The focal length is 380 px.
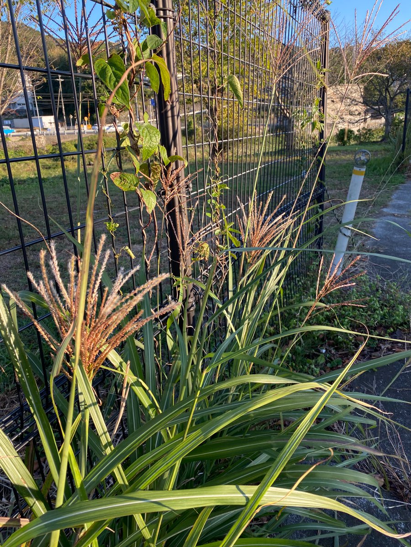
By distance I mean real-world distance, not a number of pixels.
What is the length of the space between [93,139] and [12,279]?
723 centimetres

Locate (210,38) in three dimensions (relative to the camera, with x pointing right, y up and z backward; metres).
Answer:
(0.03, 1.25, -2.02)

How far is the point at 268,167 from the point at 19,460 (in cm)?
259

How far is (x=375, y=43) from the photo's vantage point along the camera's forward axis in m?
1.42

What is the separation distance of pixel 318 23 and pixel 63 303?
4015mm

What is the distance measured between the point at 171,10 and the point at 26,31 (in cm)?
335

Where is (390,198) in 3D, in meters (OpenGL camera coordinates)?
(3.28, 1.33, -6.73)

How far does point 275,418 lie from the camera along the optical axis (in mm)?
1278

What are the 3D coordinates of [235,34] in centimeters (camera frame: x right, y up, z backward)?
(16, 125, -198)

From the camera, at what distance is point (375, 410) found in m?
1.81

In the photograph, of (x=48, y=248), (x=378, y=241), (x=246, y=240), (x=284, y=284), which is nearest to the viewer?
(x=48, y=248)

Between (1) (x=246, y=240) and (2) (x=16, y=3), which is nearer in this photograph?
(1) (x=246, y=240)

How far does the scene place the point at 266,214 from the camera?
326 cm

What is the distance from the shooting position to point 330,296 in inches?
118

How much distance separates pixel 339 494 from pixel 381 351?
1.66 metres

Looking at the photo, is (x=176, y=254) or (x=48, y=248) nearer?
(x=48, y=248)

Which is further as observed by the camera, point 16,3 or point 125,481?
point 16,3

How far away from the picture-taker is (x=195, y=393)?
2.91 feet

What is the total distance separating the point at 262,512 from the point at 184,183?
1.10 m

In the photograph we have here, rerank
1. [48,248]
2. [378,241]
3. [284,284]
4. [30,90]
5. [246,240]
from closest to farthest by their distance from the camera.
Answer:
1. [48,248]
2. [246,240]
3. [30,90]
4. [284,284]
5. [378,241]

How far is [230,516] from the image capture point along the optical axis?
38.9 inches

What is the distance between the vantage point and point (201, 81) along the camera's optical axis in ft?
5.46

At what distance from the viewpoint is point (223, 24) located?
6.41ft
